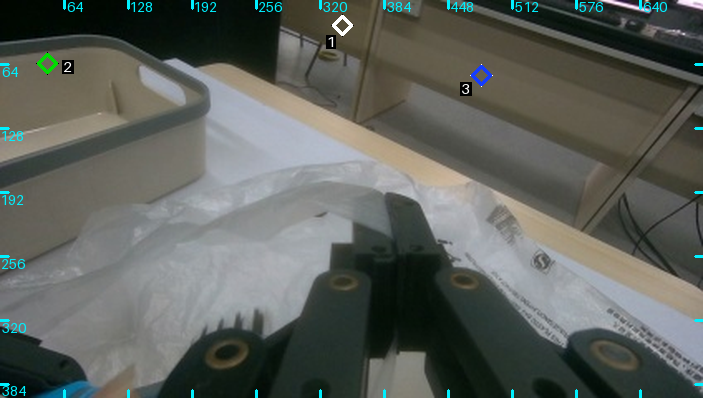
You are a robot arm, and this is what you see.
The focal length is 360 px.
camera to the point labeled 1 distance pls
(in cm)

170.5

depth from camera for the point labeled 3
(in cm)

149.5

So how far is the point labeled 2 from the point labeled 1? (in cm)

152.4

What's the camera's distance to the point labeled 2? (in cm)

37.0

